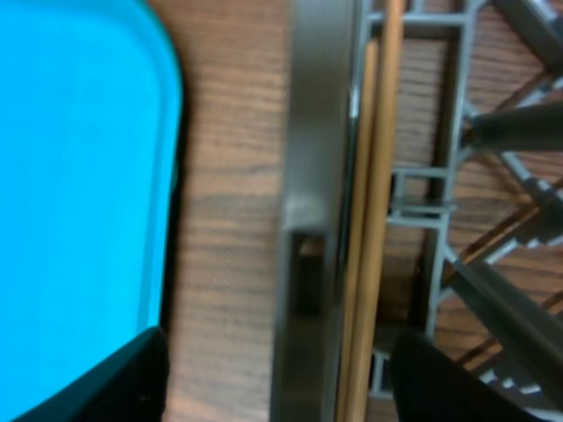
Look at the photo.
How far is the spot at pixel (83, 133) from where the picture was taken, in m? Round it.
0.17 metres
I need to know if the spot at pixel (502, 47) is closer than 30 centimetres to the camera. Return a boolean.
true
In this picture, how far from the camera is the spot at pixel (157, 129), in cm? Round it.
17 centimetres
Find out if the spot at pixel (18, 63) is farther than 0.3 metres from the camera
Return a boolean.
false
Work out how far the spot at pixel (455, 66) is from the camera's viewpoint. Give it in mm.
146 millimetres
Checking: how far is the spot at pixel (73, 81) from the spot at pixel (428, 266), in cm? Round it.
18 centimetres
